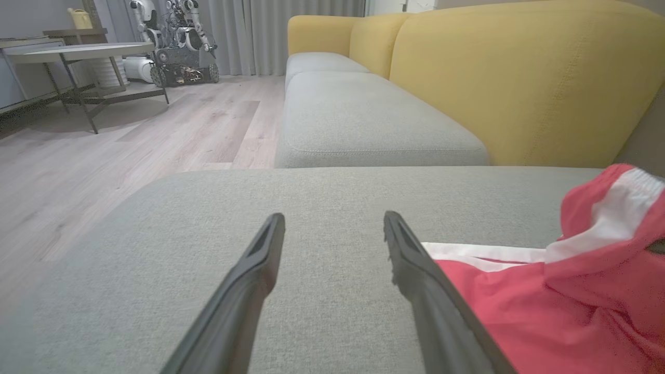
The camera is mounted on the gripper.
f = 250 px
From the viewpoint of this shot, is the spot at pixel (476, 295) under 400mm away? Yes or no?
Yes.
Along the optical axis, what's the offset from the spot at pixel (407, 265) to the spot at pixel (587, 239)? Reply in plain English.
89mm more distance.
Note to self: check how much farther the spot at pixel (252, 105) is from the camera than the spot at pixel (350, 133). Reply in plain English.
Approximately 1498mm.
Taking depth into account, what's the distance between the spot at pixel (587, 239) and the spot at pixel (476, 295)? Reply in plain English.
91mm
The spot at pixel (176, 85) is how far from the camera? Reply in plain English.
Maybe 2657mm.
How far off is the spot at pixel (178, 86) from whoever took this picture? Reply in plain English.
2638mm or so.
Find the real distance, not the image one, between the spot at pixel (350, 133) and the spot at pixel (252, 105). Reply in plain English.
Around 1774mm, point to point.
